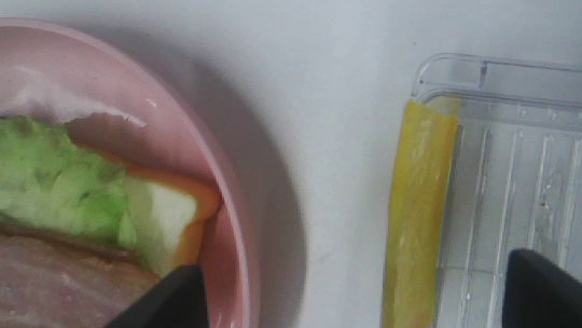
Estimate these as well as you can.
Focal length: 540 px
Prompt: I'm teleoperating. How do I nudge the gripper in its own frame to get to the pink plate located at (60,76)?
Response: 11.5 cm to the left; 2.3 cm up; 12.2 cm forward.

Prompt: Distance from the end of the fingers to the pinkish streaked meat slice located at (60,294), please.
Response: 13.5 cm.

